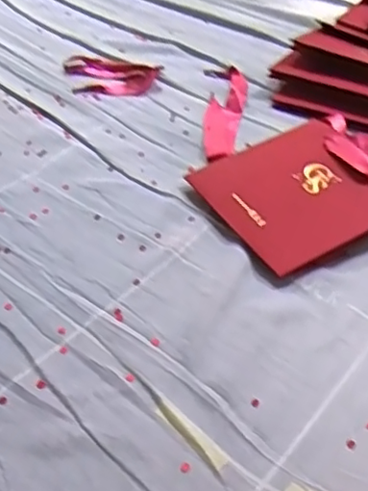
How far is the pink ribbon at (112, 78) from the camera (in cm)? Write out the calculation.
Edges: (62, 66), (158, 75)
Physical span ≈ 10.1 cm
Span in pixels = √((158 − 62)² + (75 − 66)²) = 96 px
Focal length ≈ 610 px
Distance = focal length × physical span / span in pixels = 610 × 10.1 / 96 = 64.2 cm
